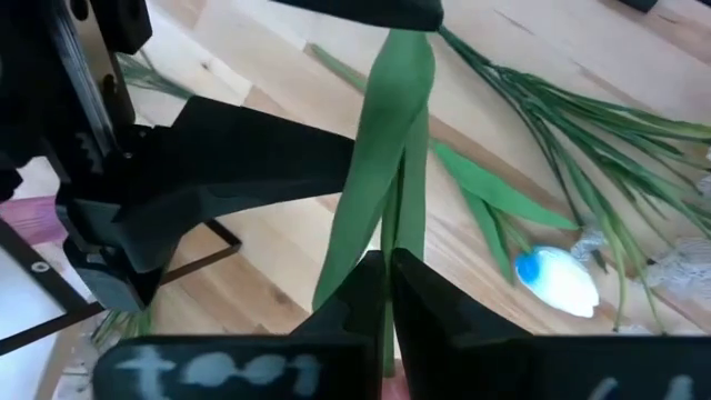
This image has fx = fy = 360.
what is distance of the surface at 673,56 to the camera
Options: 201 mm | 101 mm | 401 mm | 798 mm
201 mm

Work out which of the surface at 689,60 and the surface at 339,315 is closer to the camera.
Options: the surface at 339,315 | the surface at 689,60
the surface at 339,315

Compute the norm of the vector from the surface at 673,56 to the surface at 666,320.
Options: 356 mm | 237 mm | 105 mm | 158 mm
158 mm

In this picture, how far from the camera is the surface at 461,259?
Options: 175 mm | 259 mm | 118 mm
259 mm

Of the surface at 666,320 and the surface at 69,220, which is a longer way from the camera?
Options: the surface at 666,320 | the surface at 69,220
the surface at 666,320

